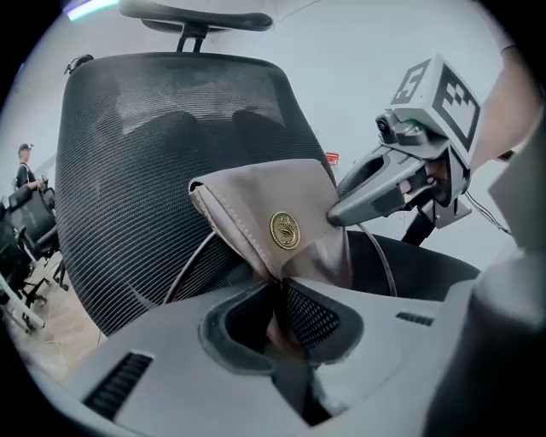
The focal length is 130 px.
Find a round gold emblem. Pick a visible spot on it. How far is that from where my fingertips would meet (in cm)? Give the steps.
Where the fingertips would meet: pixel (283, 275), depth ≈ 11.0 cm
Round gold emblem: pixel (285, 230), depth ≈ 11.2 cm
Forward = object depth - fingertip depth = 11.2 - 11.0 = 0.2 cm
Right of the fingertips ≈ 0.2 cm
Down from the fingertips ≈ -4.1 cm
Straight-line distance = sqrt(forward^2 + right^2 + down^2) = sqrt(0.2^2 + 0.2^2 + (-4.1)^2) = 4.1 cm
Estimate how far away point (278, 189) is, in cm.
11.6
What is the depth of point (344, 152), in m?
0.848
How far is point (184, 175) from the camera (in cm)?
11.9
